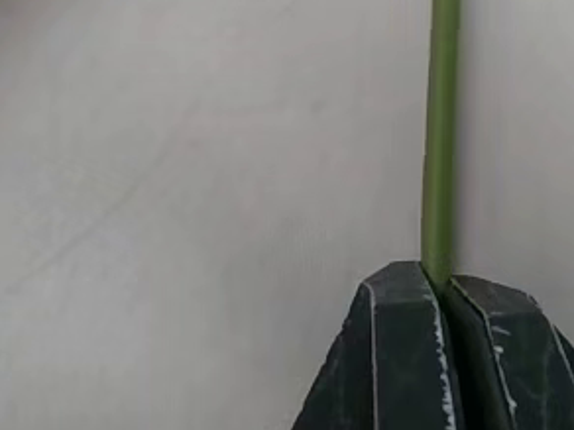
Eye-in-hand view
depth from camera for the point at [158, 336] About 4.3 inches
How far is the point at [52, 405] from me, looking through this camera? About 4.2 inches
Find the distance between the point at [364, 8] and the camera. About 4.7 inches
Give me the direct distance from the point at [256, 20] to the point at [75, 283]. About 1.9 inches
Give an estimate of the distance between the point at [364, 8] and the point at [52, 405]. About 2.8 inches
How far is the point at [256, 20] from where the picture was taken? About 4.8 inches
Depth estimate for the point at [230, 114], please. About 4.6 inches
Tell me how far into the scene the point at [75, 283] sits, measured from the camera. About 4.4 inches
